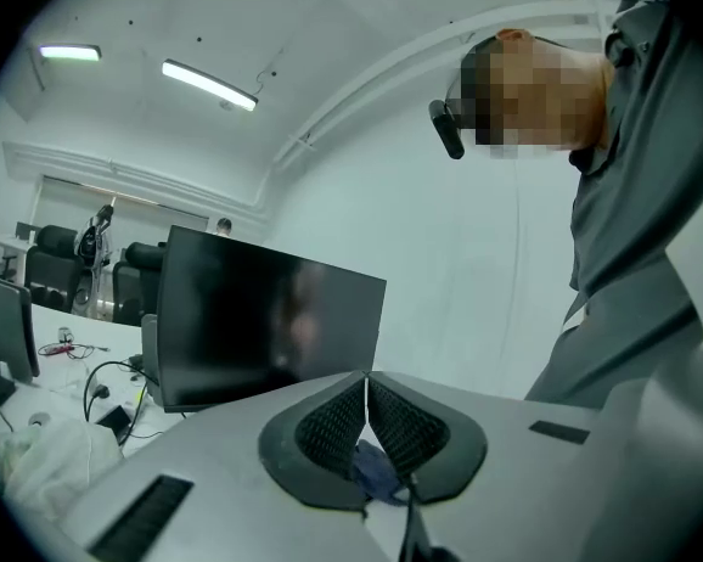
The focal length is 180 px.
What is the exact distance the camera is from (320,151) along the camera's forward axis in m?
2.14

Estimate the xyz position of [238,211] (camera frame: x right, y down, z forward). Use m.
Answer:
(-1.729, -1.070, 2.495)

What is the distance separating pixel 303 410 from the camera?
6.5 cm

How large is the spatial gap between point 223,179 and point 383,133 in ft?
7.43

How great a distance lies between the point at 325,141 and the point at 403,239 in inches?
76.40

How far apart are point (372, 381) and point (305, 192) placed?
243.4cm

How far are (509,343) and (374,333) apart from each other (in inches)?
21.51

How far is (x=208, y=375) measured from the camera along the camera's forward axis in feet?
0.95

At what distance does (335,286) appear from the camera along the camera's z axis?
0.48 m

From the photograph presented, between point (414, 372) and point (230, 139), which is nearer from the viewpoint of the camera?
point (414, 372)

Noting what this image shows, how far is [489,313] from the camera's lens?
25.21 inches

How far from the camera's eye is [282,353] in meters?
0.40

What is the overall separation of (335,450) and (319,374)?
43.8cm

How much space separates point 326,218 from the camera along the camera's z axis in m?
1.70

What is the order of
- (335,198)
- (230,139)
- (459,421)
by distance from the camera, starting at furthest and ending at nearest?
(230,139) → (335,198) → (459,421)

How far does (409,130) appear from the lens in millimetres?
1151

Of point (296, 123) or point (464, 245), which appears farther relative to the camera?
point (296, 123)

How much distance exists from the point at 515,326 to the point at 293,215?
2417 millimetres

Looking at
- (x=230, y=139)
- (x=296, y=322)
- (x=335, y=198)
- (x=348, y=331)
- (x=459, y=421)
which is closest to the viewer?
(x=459, y=421)

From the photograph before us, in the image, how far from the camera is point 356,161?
153.5 cm

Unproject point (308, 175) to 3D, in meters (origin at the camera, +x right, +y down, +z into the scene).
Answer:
(-0.581, -1.394, 2.222)

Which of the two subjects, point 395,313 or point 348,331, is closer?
point 348,331

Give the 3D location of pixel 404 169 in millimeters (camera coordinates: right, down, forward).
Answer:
(359, -773, 1126)
